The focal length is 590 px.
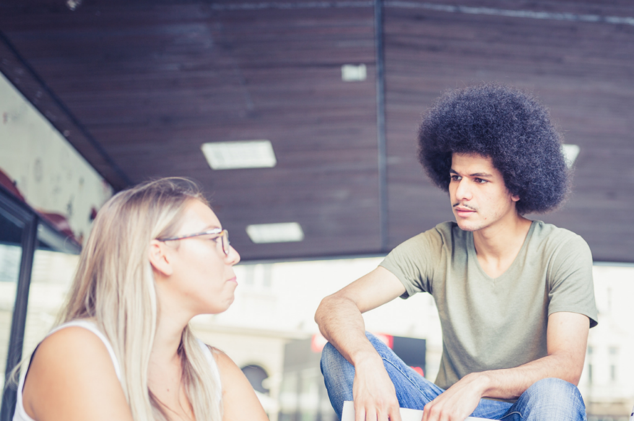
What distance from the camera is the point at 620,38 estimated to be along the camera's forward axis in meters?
3.65

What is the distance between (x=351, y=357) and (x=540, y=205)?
998 mm

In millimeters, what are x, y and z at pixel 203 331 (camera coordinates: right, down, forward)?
(-1856, 1978, 9695)

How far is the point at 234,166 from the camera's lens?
554 cm

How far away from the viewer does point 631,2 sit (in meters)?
3.30

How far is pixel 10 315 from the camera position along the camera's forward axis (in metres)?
4.13

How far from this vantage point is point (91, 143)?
5.08 metres

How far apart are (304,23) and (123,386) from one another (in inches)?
113

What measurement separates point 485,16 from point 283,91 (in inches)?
60.6

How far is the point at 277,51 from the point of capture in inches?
154

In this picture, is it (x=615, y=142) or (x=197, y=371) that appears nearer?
(x=197, y=371)

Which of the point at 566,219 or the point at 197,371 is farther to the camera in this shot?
the point at 566,219

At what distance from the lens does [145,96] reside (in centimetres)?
435

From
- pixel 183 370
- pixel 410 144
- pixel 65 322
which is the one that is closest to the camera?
pixel 65 322

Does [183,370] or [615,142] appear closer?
[183,370]

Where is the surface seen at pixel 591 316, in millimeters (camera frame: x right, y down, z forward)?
(763, 295, 1648)

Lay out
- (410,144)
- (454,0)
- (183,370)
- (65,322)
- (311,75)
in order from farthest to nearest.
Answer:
(410,144) → (311,75) → (454,0) → (183,370) → (65,322)

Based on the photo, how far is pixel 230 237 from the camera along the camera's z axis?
6965 mm

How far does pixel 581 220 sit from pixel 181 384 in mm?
5886

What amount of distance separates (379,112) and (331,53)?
88cm

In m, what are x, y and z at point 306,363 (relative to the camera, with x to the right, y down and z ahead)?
(-0.19, 2.63, 10.24)

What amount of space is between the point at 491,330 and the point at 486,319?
35mm

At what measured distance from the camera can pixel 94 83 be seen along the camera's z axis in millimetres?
4129
